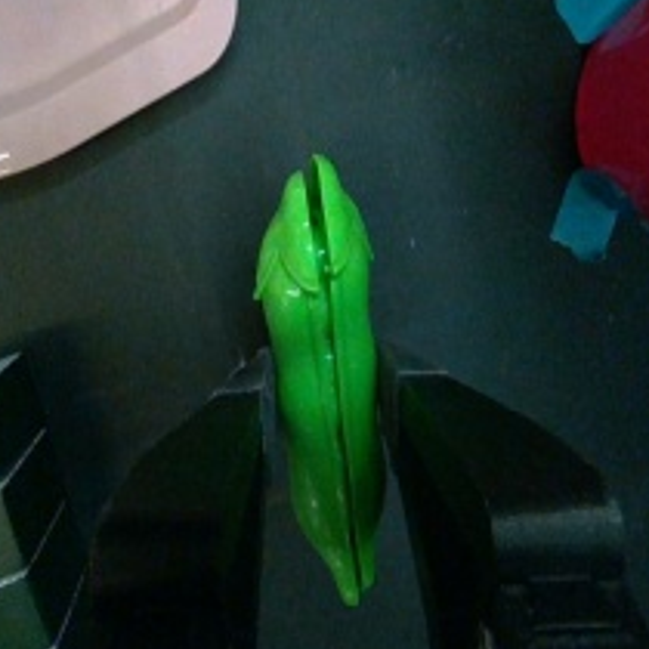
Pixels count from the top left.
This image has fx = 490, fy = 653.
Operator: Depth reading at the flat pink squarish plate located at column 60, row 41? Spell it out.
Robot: Fifteen centimetres
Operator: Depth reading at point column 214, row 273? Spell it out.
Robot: Seventeen centimetres
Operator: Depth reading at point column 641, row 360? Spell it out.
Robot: Twenty-one centimetres
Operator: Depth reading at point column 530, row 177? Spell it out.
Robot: Nineteen centimetres
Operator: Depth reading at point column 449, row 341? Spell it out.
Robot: Nineteen centimetres
